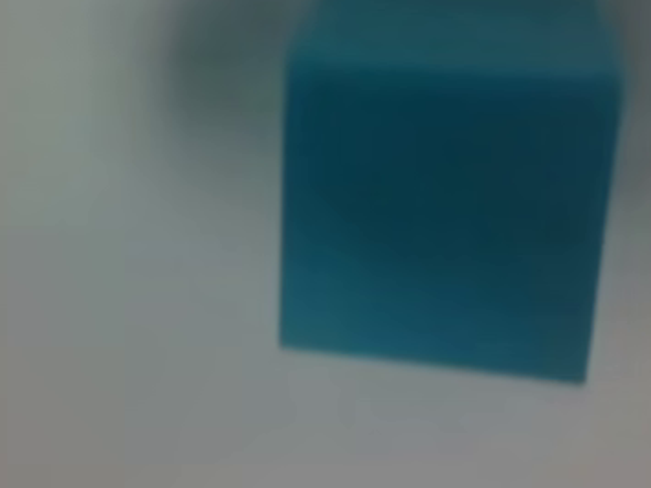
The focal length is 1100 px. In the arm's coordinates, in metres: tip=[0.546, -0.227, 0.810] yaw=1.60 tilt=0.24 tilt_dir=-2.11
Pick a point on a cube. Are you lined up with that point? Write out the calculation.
Cube: pixel (446, 175)
Spot straight below the gripper: (309, 282)
Error right in the picture ≈ 0.016 m
Error up in the picture ≈ 0.017 m
Picture right, in the arm's axes = (cos(yaw), sin(yaw)) = (cos(1.60), sin(1.60)) = (-0.029, 1.000)
Picture up, in the arm's axes = (-sin(yaw), cos(yaw)) = (-1.000, -0.029)
Move = error right × picture right + error up × picture up = 0.016 × (-0.029, 1.000) + 0.017 × (-1.000, -0.029) = (-0.017, 0.016) m
Target = tip + move = (0.546, -0.227) + (-0.017, 0.016) = (0.529, -0.211) m
Distance to move = √((-0.017)² + 0.016²) = 0.023 m
Lined up (within 0.02 m)? 0.023 ≥ 0.02, so no
